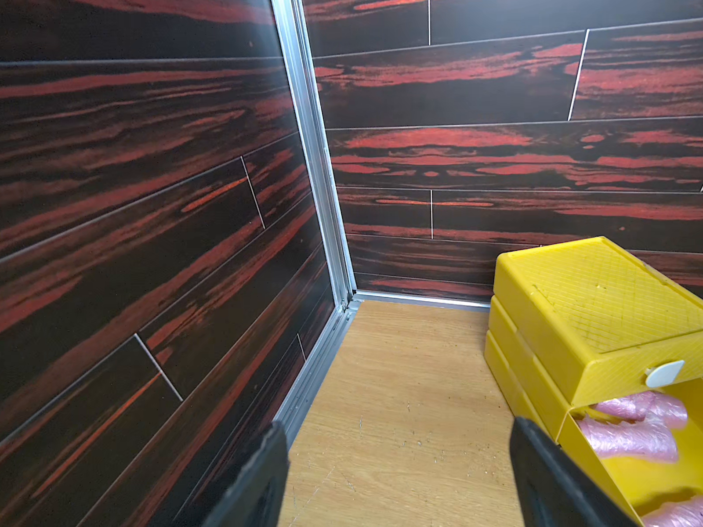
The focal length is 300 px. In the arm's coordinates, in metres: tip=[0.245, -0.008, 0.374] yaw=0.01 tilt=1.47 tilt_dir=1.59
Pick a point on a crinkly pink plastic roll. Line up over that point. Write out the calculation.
Crinkly pink plastic roll: pixel (643, 440)
Going straight down, the gripper lands: below the picture
Gap right in the picture ≈ 0.264 m
Gap up in the picture ≈ 0.125 m
Picture right, in the arm's axes = (cos(yaw), sin(yaw)) = (cos(0.01), sin(0.01)) = (1.000, 0.010)
Picture up, in the arm's axes = (-sin(yaw), cos(yaw)) = (-0.010, 1.000)
Move = gap right * picture right + gap up * picture up = 0.264 * (1.000, 0.010) + 0.125 * (-0.010, 1.000) = (0.263, 0.128) m
Goal = tip + move = (0.245, -0.008) + (0.263, 0.128) = (0.508, 0.120) m
Length of the move = sqrt(0.263^2 + 0.128^2) = 0.292 m
Lined up already (within 0.02 m)? 0.292 >= 0.02, so no
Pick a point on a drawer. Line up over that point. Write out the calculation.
Drawer: pixel (608, 323)
Going straight down, the gripper lands: below the picture
Gap right in the picture ≈ 0.232 m
Gap up in the picture ≈ 0.193 m
Picture right, in the arm's axes = (cos(yaw), sin(yaw)) = (cos(0.01), sin(0.01)) = (1.000, 0.010)
Picture up, in the arm's axes = (-sin(yaw), cos(yaw)) = (-0.010, 1.000)
Move = gap right * picture right + gap up * picture up = 0.232 * (1.000, 0.010) + 0.193 * (-0.010, 1.000) = (0.230, 0.195) m
Goal = tip + move = (0.245, -0.008) + (0.230, 0.195) = (0.475, 0.187) m
Length of the move = sqrt(0.230^2 + 0.195^2) = 0.302 m
Lined up already (within 0.02 m)? 0.302 >= 0.02, so no
